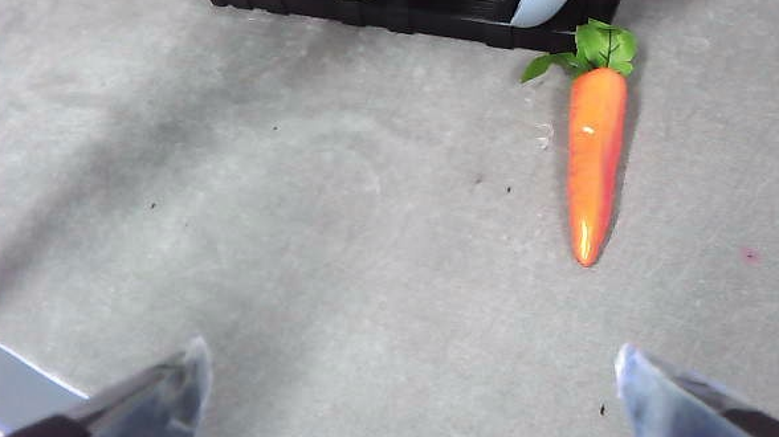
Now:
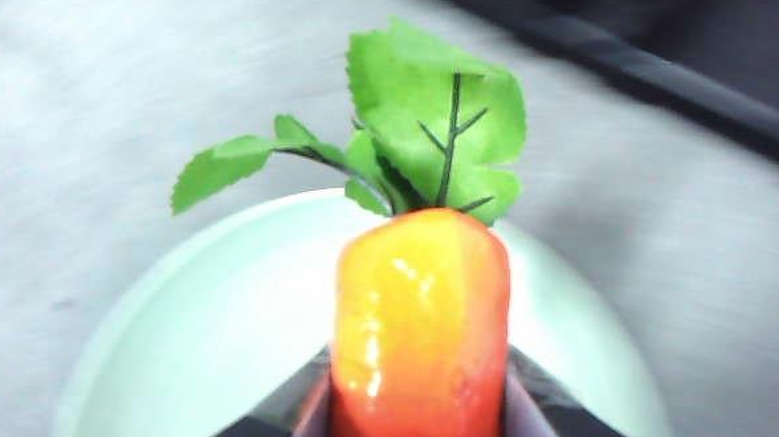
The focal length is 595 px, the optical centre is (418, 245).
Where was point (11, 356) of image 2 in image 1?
[134, 235]
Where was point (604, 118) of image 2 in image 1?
[401, 45]
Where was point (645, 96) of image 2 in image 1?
[416, 28]
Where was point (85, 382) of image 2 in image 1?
[177, 231]
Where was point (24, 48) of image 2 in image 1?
[86, 101]
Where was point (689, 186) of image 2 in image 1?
[443, 62]
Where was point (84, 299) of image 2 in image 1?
[164, 200]
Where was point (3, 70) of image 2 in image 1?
[78, 116]
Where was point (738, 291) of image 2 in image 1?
[469, 98]
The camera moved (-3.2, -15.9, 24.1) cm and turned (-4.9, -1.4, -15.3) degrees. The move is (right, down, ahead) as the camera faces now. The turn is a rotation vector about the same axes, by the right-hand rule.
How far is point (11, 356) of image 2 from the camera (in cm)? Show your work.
Same point in image 1: (134, 235)
Lens distortion: small
With the camera's turn undone = (134, 235) rotated by (4.9, 1.4, 15.3) degrees = (168, 112)
Shift in y = 112 - 356 = -244 px
Pixels from centre = 112 - 245 = -133 px
Depth = (focal length · move down - pixels from centre · move ahead) / shift = (595 · (-15.9) - (-133) · 24.1) / (-244) = (-9460.5 - (-3205.3)) / (-244) = -6255.2 / (-244) = 25.6 cm
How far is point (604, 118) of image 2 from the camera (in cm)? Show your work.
Same point in image 1: (401, 45)
Lens distortion: small
With the camera's turn undone = (401, 45) rotated by (4.9, 1.4, 15.3) degrees = (477, -8)
Shift in x = 477 - 604 = -127 px
Pixels from centre = 477 - 418 = 59 px
Depth = (focal length · move right - pixels from centre · move ahead) / shift = (595 · (-3.2) - 59 · 24.1) / (-127) = (-1904 - 1421.9) / (-127) = -3325.9 / (-127) = 26.2 cm
